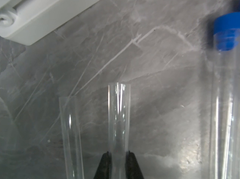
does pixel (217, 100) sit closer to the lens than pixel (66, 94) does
Yep
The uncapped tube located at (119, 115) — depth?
Roughly 110 millimetres
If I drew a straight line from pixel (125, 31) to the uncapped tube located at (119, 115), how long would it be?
Roughly 70 millimetres
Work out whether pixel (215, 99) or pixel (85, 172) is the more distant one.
Pixel (85, 172)
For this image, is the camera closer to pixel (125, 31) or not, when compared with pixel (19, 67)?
Yep
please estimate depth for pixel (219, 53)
Roughly 93 millimetres
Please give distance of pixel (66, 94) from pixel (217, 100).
Roughly 131 millimetres
